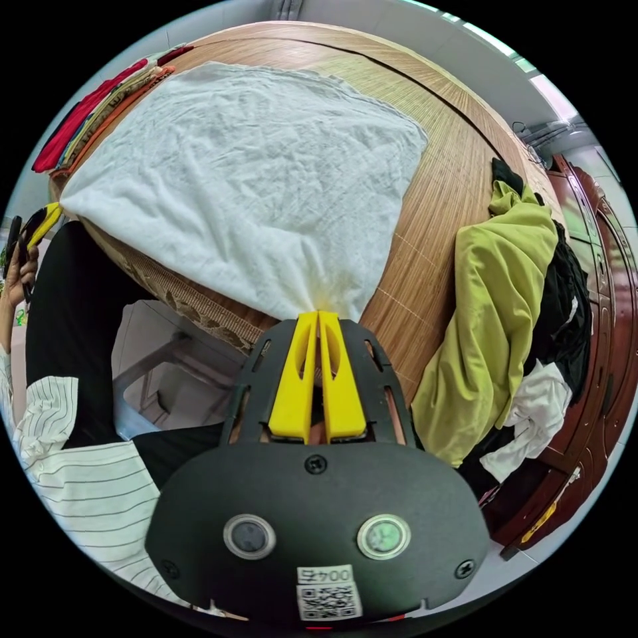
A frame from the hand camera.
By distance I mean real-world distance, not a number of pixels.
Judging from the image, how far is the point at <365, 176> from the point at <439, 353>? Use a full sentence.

The straight-line distance between the point at <365, 176> and the point at <439, 353> is 220 mm.

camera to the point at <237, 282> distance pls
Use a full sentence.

The point at <237, 282> appears at a camera distance of 153 mm.

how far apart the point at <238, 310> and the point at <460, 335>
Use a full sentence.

Between the point at <238, 310> and the point at <460, 335>, the distance is 229 mm.

